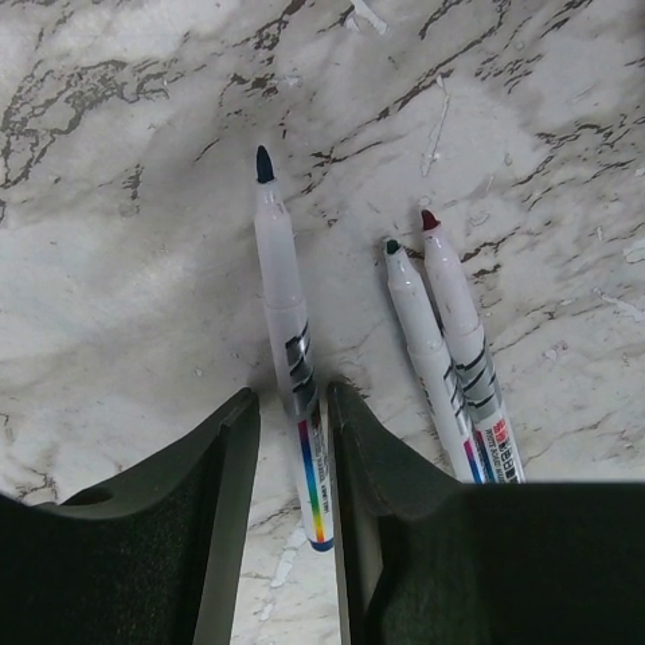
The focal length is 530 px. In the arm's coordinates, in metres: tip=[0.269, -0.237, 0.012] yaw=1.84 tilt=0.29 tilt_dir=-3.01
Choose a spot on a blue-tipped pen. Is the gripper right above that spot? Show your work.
Blue-tipped pen: at (289, 336)
Where the gripper would land: (291, 395)
Offset right in the picture ≈ 0.001 m
Offset up in the picture ≈ 0.025 m
Picture right, in the arm's axes = (cos(yaw), sin(yaw)) = (cos(1.84), sin(1.84)) = (-0.266, 0.964)
Picture up, in the arm's axes = (-sin(yaw), cos(yaw)) = (-0.964, -0.266)
Move = offset right × picture right + offset up × picture up = 0.001 × (-0.266, 0.964) + 0.025 × (-0.964, -0.266) = (-0.024, -0.006) m
New position = tip + move = (0.269, -0.237) + (-0.024, -0.006) = (0.245, -0.243) m
Length of the move = √((-0.024)² + (-0.006)²) = 0.025 m
Lined up (within 0.02 m)? 0.025 ≥ 0.02, so no
